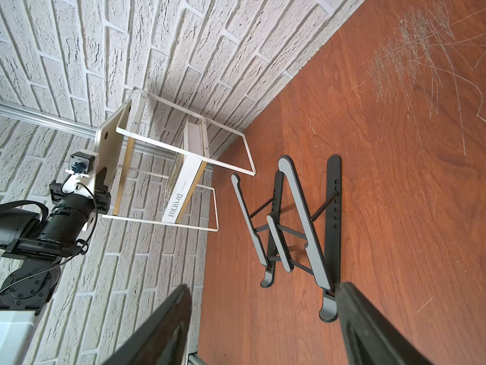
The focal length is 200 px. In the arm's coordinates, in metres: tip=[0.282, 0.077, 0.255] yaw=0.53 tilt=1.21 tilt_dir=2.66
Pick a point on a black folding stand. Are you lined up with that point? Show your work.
Black folding stand: pixel (325, 266)
Where the gripper would land if lowered straight down: (453, 291)
Gap right in the image ≈ -0.140 m
Gap up in the image ≈ 0.029 m
Image right, in the arm's axes = (cos(yaw), sin(yaw)) = (cos(0.53), sin(0.53)) = (0.863, 0.506)
Image up, in the arm's axes = (-sin(yaw), cos(yaw)) = (-0.506, 0.863)
Move = gap right × image right + gap up × image up = -0.140 × (0.863, 0.506) + 0.029 × (-0.506, 0.863) = (-0.135, -0.046) m
New position = tip + move = (0.282, 0.077) + (-0.135, -0.046) = (0.147, 0.031) m
Distance to move = √((-0.135)² + (-0.046)²) = 0.143 m
Lined up (within 0.02 m)? 0.143 ≥ 0.02, so no
